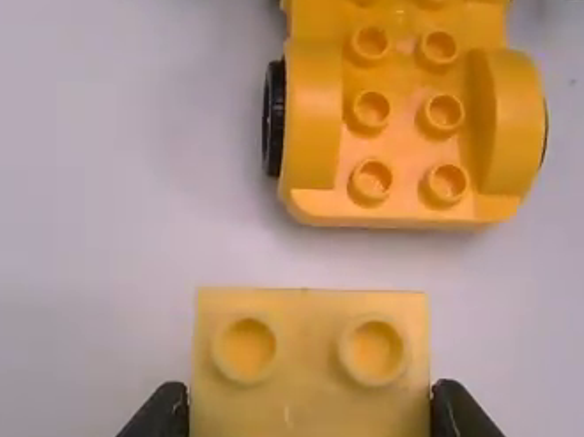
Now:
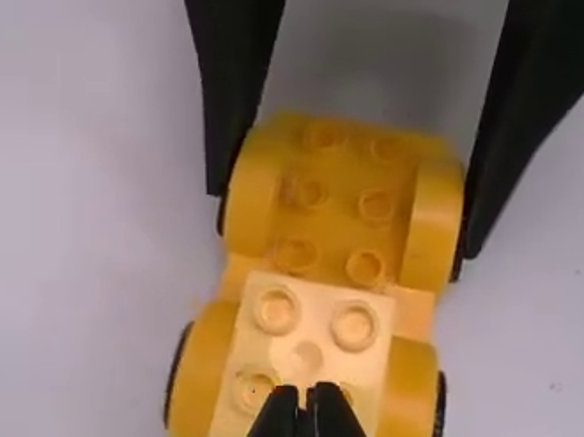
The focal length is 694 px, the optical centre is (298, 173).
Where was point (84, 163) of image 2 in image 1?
out of view
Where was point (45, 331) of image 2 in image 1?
[54, 64]
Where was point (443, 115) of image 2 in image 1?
out of view
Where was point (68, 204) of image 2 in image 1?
out of view
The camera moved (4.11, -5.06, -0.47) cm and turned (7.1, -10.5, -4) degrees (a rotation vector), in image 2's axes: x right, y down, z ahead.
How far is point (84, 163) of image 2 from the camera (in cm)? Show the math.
Same point in image 1: out of view, so can't triangulate
Depth by eye ≈ 20.4 cm
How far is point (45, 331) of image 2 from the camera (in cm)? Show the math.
Same point in image 1: (54, 64)
Lens distortion: small
With the camera's turn undone = (54, 64) rotated by (-7.1, 10.5, 4) degrees = (197, 142)
Shift in y = 142 − 331 = -189 px
Pixels from centre = 142 − 173 = -31 px
Depth = (focal length × move down − pixels from centre × move ahead) ÷ shift = (694 × (-5.06) − (-31) × (-0.47)) ÷ (-189) = (-3511.64 − 14.57) ÷ (-189) = -3526.21 ÷ (-189) = 18.7 cm
